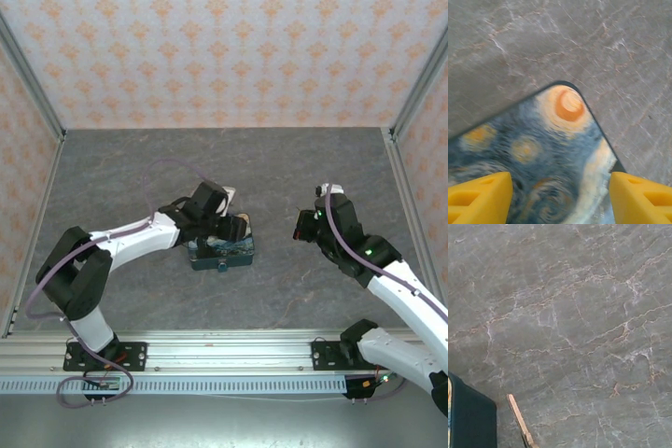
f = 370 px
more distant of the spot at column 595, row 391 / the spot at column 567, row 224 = the spot at column 567, row 224
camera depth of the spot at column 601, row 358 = 32.1 centimeters
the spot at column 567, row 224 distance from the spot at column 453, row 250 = 14.0 centimeters
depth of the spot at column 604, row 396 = 30.6 centimeters
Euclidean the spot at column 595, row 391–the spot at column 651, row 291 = 10.5 centimeters
